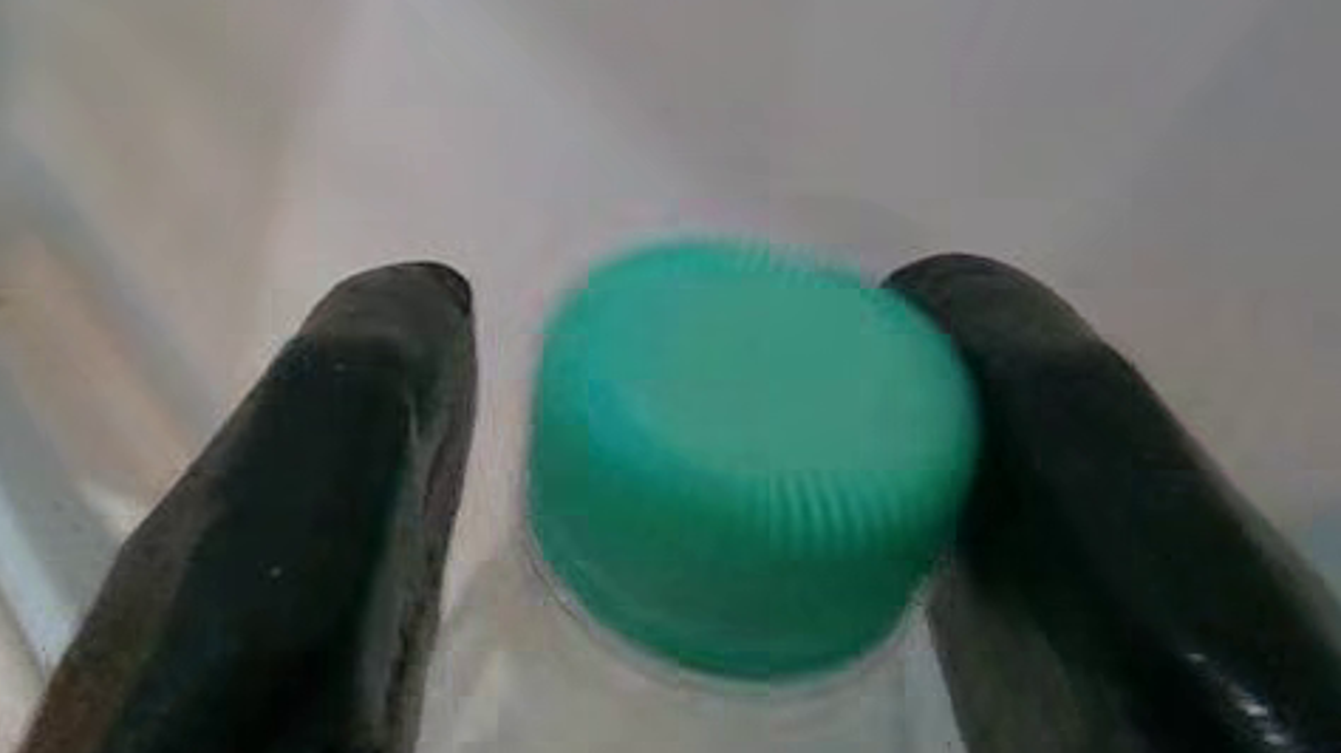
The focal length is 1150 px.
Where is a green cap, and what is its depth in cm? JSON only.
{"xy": [745, 451], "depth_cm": 7.3}
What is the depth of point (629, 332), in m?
0.082
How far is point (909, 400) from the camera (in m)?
0.077
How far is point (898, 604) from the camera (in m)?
0.078
